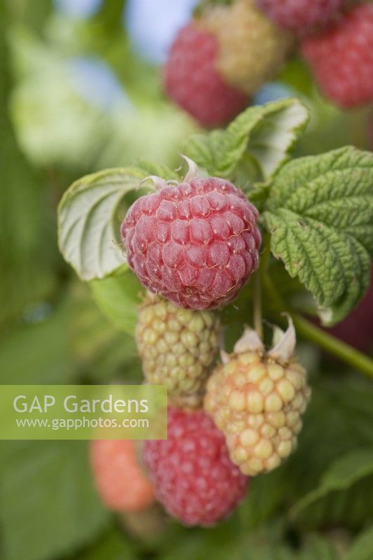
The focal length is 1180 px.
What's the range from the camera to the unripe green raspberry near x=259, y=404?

17.5cm

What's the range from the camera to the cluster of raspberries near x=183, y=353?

17.7cm

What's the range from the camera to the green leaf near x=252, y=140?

19.2cm

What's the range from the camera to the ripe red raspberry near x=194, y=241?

16.1cm

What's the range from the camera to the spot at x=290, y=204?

17.8cm

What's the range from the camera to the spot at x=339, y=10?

22.7cm

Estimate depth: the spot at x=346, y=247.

17.6cm

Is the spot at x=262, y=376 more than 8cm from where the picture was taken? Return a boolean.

true

